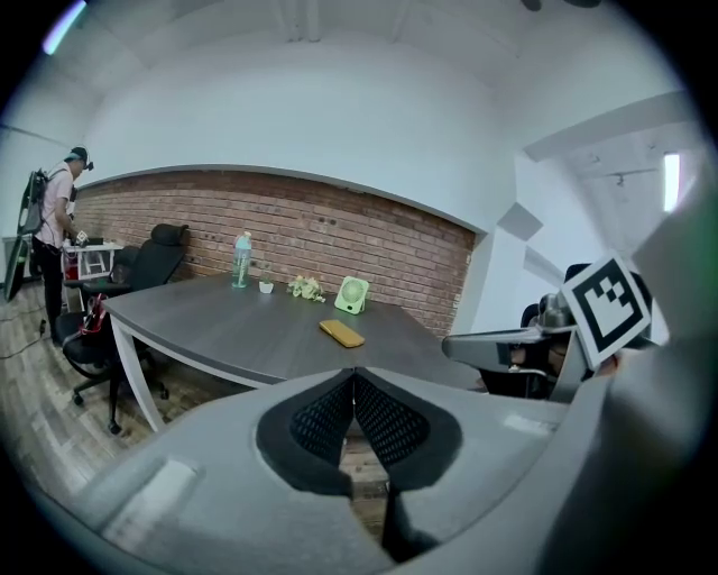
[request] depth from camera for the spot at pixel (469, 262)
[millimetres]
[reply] 1217 millimetres
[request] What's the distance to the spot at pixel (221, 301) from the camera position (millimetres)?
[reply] 546 millimetres
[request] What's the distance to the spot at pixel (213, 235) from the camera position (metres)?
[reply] 0.957 metres
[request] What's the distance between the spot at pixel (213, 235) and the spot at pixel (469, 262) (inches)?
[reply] 76.5 inches
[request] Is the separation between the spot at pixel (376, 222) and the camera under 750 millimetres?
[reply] nope
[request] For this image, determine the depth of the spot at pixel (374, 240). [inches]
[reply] 43.5 inches
